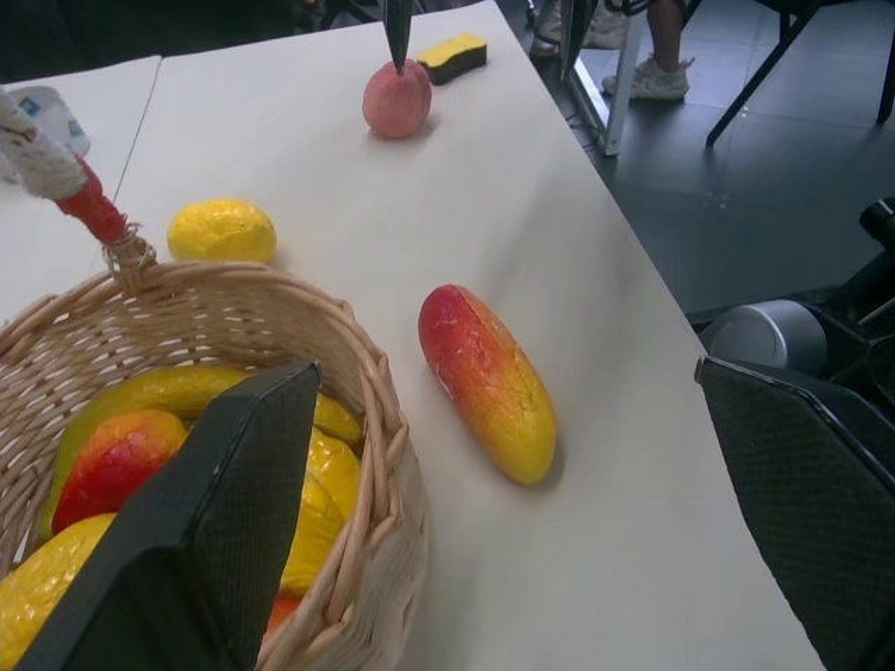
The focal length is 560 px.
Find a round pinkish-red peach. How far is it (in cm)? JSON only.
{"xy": [397, 97], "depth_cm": 48.2}
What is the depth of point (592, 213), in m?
0.432
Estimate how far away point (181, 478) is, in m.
0.063
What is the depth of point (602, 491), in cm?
28.7
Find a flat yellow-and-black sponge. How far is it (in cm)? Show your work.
Position in the image: (452, 58)
Edge pixels: (446, 41), (461, 74)
Size in the image = √((461 - 446)² + (74 - 41)²) = 36 px
True size ≈ 3.8 cm
Depth = focal length × true size / size in the image = 560 × 3.8 / 36 = 59.1 cm
